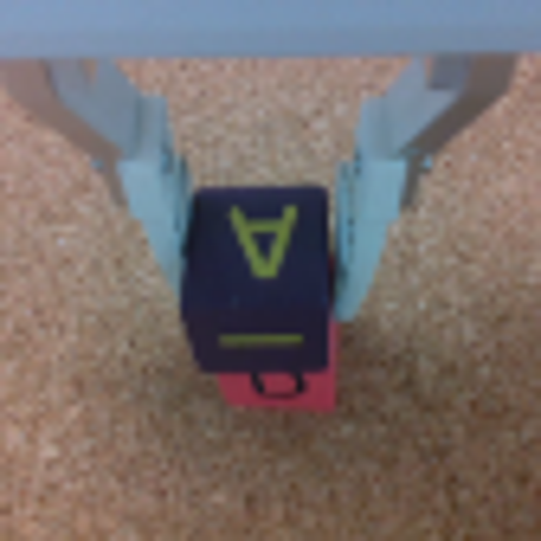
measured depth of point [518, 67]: 0.29m.
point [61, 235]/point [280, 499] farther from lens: Point [61, 235].
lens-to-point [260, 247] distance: 0.17m.
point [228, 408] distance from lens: 0.21m.
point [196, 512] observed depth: 0.19m.
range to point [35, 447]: 0.21m.
